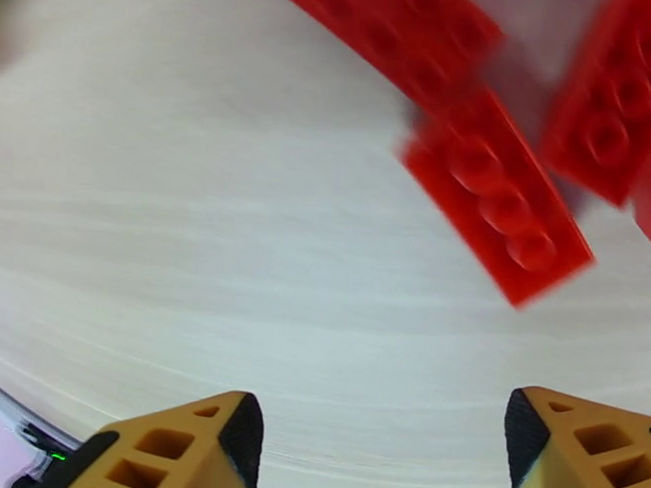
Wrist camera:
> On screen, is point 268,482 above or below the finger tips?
Point 268,482 appears below the finger tips in the image.
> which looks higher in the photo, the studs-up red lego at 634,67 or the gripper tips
In the photo, the studs-up red lego at 634,67 appears higher than the gripper tips.
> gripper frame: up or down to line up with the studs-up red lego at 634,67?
It's up.
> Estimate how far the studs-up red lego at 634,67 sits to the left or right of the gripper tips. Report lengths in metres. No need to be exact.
Estimate: 0.07 metres right.
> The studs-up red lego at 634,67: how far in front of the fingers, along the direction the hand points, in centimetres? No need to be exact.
4 centimetres ahead.
